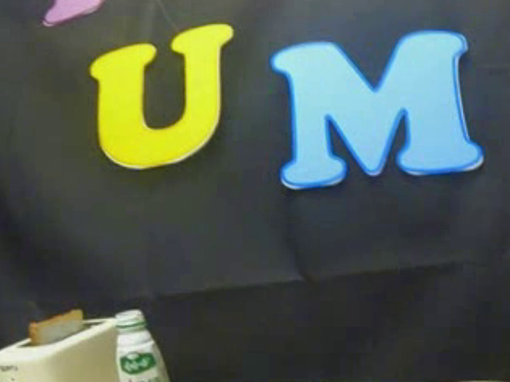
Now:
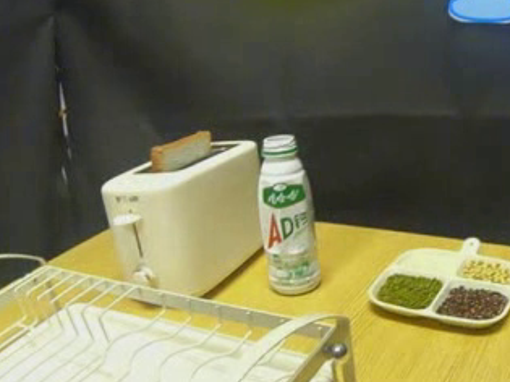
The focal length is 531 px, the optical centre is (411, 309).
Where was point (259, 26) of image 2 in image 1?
[125, 205]
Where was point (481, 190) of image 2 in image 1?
[329, 346]
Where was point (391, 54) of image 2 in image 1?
[235, 225]
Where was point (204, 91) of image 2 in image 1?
[81, 271]
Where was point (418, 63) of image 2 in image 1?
[259, 231]
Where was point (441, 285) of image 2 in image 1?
out of view
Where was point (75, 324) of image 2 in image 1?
out of view
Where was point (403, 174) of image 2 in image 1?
[260, 334]
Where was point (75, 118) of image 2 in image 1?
out of view
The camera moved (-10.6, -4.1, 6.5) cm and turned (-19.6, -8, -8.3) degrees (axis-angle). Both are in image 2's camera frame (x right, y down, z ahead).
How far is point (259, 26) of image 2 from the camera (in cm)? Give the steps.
Match in image 1: (125, 205)
Lens distortion: too large to triangulate
Depth by eye ≈ 71.0 cm
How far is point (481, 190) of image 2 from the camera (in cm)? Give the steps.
Match in image 1: (329, 346)
Lens distortion: too large to triangulate
Depth by eye ≈ 80.5 cm
